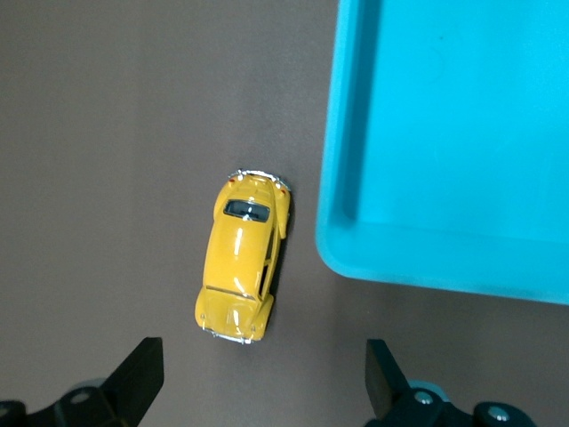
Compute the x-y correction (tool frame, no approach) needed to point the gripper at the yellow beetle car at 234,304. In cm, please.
left: 2.1, up: 0.7

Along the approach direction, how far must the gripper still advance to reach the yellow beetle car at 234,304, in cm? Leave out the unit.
4.0

